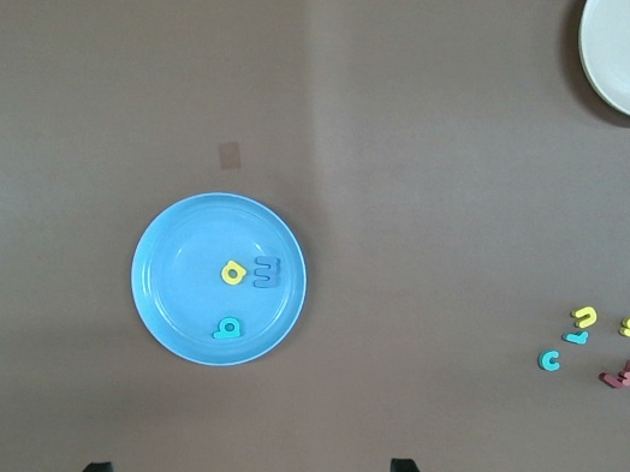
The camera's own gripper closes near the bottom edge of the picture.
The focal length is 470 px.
- Is the blue plate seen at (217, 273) on the gripper's line, within 5 centimetres? Write 1 for yes and 0 for no.
- 0
- How far ahead of your fingertips is the blue plate, counting only the way the gripper faces?
- about 39 centimetres
